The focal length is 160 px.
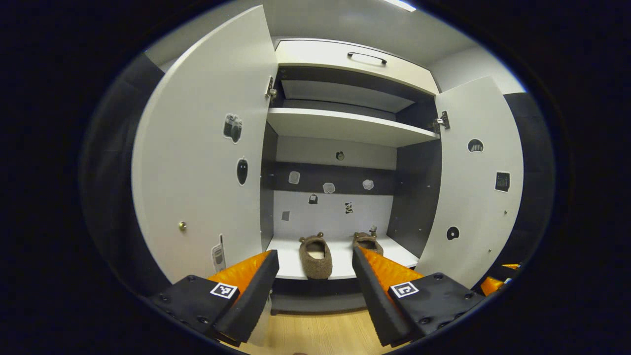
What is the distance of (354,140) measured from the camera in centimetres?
58.6

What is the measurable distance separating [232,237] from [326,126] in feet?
1.323

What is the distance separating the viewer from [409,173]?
56.2cm

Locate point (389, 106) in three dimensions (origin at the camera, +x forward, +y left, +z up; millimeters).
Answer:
(539, -310, 349)

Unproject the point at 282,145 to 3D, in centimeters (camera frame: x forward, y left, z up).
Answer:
(61.1, 13.1, 15.8)

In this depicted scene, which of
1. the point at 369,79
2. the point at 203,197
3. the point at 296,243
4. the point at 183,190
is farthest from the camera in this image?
the point at 296,243

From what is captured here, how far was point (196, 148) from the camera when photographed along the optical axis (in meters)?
0.116

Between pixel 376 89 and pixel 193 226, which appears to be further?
pixel 376 89

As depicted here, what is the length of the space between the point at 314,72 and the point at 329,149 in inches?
13.96

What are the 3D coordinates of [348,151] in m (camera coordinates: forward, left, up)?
(0.648, -0.140, 0.139)

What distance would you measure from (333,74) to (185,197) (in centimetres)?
48.6

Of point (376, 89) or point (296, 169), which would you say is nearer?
point (376, 89)

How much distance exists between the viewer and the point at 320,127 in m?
0.454

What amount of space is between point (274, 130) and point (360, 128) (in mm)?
288

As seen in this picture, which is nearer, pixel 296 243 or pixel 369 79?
pixel 369 79

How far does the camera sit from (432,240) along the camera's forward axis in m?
0.353

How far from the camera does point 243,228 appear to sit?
9.70 inches

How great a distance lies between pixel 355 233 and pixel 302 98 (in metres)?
0.690

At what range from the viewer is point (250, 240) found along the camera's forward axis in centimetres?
28.1

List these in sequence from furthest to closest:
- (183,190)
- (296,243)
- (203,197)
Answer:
(296,243), (203,197), (183,190)

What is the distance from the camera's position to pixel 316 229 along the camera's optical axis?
2.123 feet

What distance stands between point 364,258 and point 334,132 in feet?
1.503

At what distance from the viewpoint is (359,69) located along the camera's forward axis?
322mm
